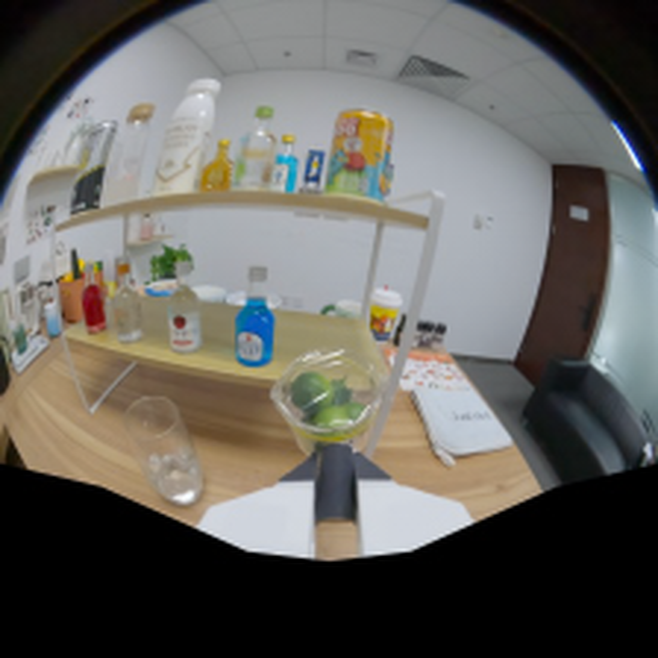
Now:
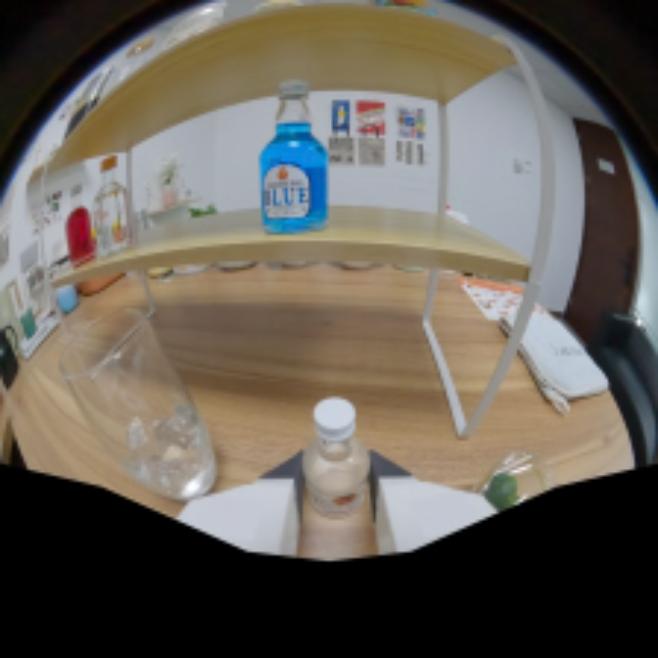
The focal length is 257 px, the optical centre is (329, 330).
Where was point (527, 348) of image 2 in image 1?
[426, 415]
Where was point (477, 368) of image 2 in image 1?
[380, 430]
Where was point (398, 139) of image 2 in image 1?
hidden
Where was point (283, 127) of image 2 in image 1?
[250, 302]
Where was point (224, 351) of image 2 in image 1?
[199, 406]
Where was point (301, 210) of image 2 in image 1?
[256, 357]
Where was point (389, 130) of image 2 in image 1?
hidden
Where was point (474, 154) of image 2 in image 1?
hidden
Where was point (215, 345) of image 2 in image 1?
[192, 400]
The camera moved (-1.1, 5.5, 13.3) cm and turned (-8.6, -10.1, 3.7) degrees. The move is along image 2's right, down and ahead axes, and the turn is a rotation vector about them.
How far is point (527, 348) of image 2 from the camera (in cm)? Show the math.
Match in image 1: (426, 415)
Lens distortion: too large to triangulate
Depth: about 27.0 cm
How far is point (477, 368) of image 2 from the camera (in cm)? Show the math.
Match in image 1: (380, 430)
Lens distortion: too large to triangulate
Depth: about 27.2 cm
